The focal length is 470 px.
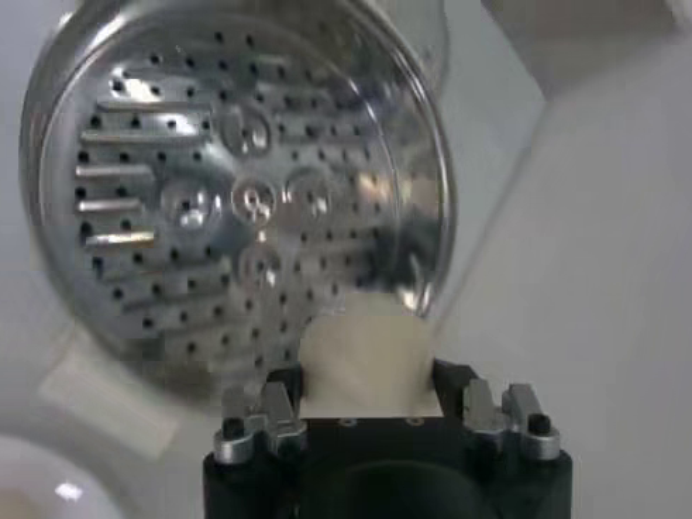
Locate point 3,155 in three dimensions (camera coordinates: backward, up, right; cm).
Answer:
(-40.4, 9.0, -29.8)

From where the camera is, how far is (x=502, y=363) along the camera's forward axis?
1.798 feet

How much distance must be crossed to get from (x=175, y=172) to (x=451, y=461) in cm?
27.7

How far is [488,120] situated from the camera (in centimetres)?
72.4

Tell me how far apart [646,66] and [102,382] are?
81.6 cm

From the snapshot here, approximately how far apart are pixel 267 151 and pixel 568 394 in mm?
378

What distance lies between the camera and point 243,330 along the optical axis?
360 millimetres

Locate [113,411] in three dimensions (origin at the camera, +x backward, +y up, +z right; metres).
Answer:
(-0.261, -0.086, -0.132)

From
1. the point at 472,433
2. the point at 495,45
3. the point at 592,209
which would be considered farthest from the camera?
the point at 495,45

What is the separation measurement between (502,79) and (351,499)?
754 mm

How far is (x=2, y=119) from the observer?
405 mm

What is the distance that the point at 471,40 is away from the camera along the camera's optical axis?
2.328 feet

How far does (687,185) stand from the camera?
523mm

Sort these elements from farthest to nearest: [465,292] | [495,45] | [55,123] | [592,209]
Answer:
[495,45] → [465,292] → [592,209] → [55,123]

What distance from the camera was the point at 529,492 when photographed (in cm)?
13.6

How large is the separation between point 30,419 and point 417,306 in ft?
1.15

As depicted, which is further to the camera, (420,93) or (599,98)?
(599,98)

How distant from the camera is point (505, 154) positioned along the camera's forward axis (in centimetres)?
74.2

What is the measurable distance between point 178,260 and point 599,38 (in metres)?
0.85

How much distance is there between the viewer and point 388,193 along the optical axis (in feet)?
1.40

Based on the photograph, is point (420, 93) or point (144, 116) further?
point (420, 93)

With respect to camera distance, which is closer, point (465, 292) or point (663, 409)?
point (663, 409)

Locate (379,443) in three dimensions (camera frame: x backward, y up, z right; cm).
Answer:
(-15.4, -6.2, 1.1)
